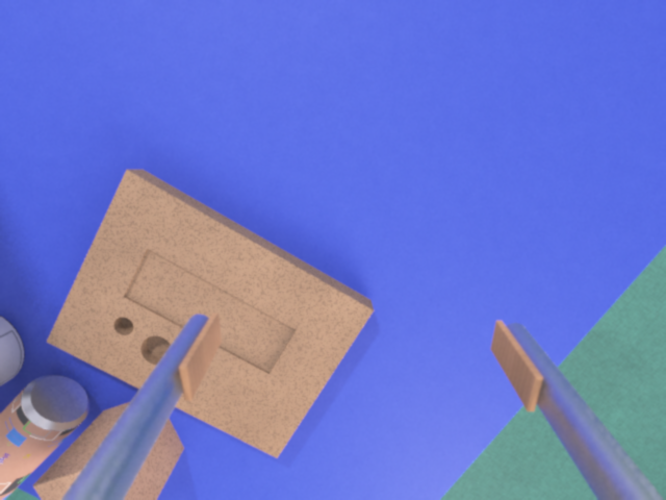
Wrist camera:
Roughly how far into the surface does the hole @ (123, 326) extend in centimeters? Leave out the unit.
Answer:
1.1
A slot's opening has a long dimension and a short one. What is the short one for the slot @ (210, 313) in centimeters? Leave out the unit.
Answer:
4.6
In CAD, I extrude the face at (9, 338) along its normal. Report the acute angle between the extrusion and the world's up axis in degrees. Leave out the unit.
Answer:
90
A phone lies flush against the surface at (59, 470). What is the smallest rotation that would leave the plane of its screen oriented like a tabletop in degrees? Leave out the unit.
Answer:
90
